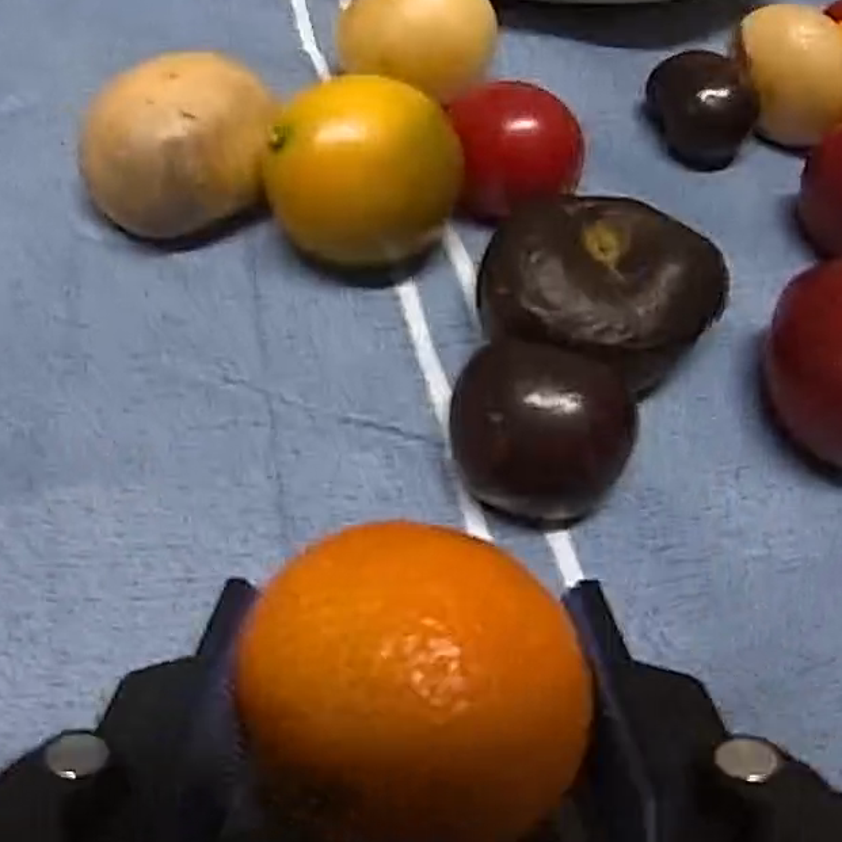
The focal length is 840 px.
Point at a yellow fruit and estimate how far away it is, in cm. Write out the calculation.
Pixel: (358, 160)
Endpoints: (267, 153), (459, 191)
Size in the image = √((459 − 267)² + (191 − 153)²) = 196 px
True size ≈ 3.7 cm
Depth = focal length × true size ÷ size in the image = 840 × 3.7 ÷ 196 = 15.9 cm
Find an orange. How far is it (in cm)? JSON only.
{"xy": [411, 686], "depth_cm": 8.4}
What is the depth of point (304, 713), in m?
0.086
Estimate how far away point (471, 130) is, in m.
0.167
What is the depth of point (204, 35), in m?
0.213
